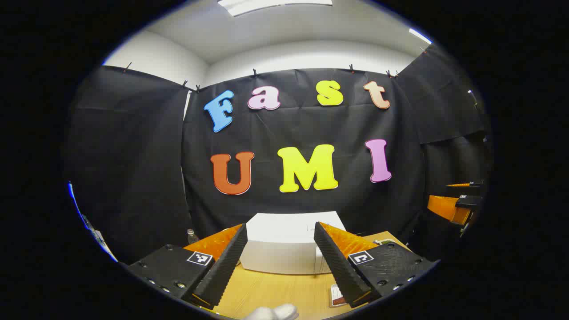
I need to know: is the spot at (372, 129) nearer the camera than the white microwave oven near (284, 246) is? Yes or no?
no
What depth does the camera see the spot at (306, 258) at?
35 centimeters
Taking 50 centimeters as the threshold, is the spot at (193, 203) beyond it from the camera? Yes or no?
yes
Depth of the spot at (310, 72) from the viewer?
82 centimeters
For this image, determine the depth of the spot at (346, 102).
79 centimeters
